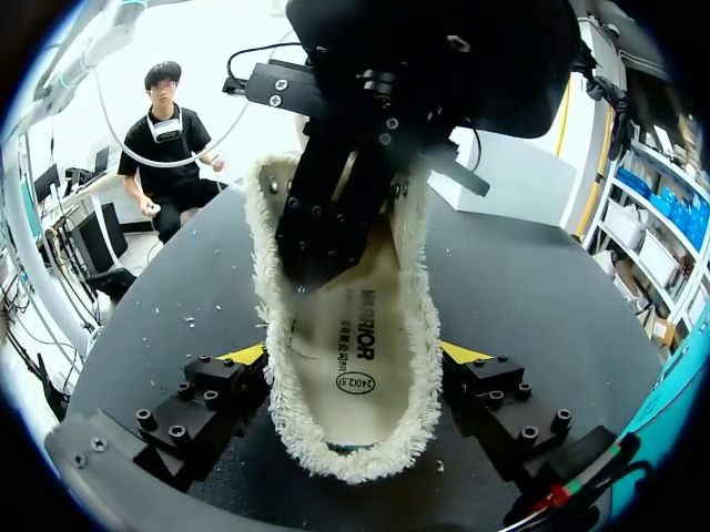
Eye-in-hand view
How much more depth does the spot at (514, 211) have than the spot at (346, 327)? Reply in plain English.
About 8.7 inches.
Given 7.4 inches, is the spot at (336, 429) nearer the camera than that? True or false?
True.
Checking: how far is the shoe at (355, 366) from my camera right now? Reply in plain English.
3.9 inches or so.
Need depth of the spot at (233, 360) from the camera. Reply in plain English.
Around 3.1 inches.
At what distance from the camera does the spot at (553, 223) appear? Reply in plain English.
The spot at (553, 223) sits about 14.1 inches away.
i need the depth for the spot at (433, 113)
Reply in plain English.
The camera is 3.0 inches from the spot at (433, 113).
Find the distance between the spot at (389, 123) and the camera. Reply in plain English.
The camera is 3.1 inches from the spot at (389, 123).
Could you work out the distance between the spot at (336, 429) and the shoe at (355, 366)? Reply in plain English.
Roughly 1.2 inches.
